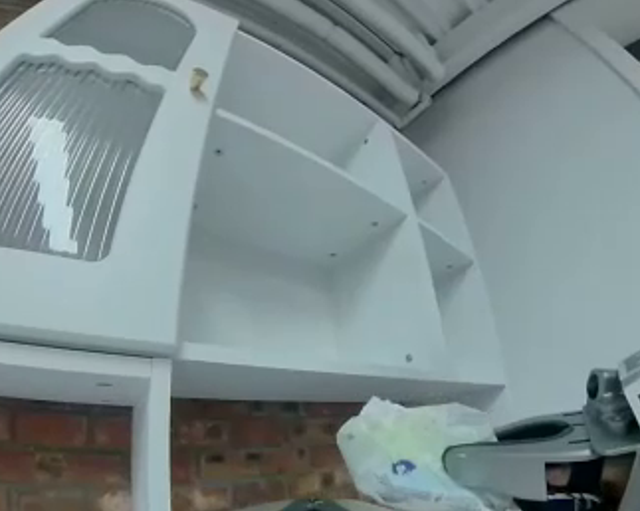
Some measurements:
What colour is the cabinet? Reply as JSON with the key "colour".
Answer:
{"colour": "white"}
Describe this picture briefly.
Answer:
A gripper holds or touches a crinkled plastic bag or packet below a white cabinet with bare shelves and a ribbed glass door, with a brick-patterned surface behind.
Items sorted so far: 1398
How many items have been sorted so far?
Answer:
So far, 1398 items have been sorted.
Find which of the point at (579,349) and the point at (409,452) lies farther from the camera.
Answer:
Farther: the point at (579,349)
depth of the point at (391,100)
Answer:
Roughly 1374 millimeters.
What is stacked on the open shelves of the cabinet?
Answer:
Nothing is stacked there; the open shelves look empty.
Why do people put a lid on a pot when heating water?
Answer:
A lid keeps the heat in, so the water boils sooner.
